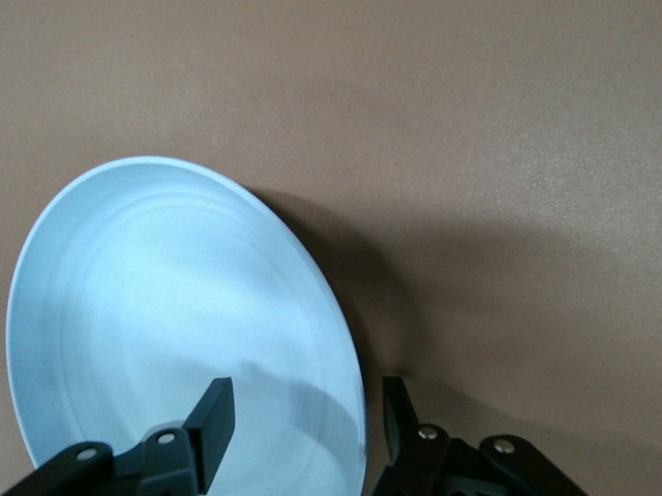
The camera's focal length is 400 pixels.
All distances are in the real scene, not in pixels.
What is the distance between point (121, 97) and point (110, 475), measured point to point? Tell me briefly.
approx 7.3 inches
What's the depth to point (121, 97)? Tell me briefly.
8.4 inches from the camera.
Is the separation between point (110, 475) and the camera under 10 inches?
yes
